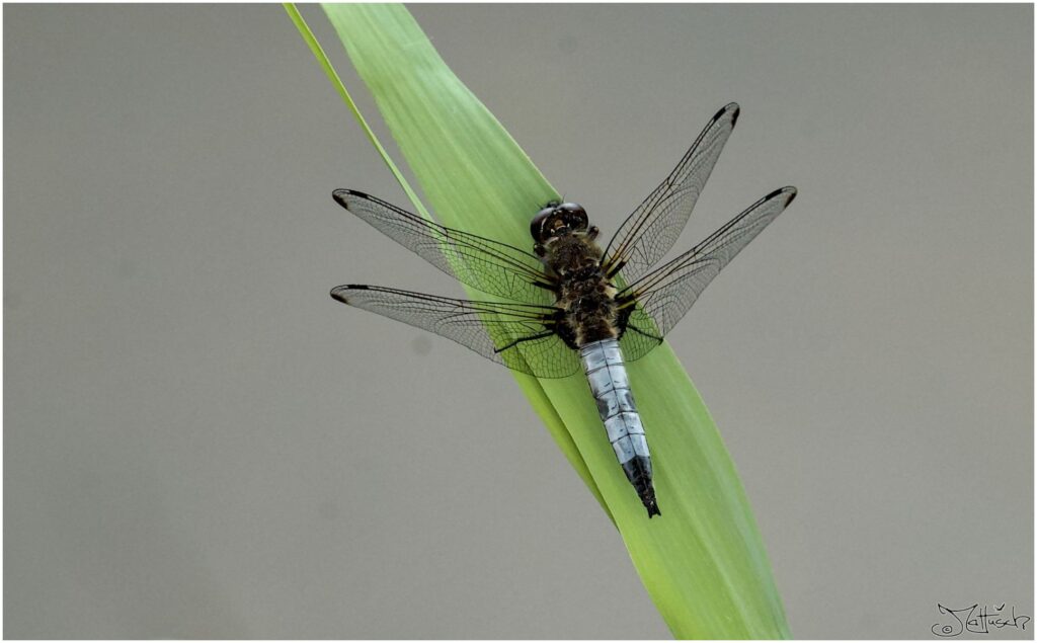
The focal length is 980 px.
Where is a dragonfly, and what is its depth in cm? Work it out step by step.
Pixel: (573, 287)
Opposite edges: (337, 299), (794, 196)
Size in the image = √((794 − 337)² + (299 − 196)²) = 468 px
True size ≈ 6.3 cm
Distance from the camera = focal length × true size ÷ size in the image = 980 × 6.3 ÷ 468 = 13.2 cm
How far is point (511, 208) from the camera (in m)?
0.128
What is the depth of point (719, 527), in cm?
11.6
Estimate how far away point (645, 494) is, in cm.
11.8
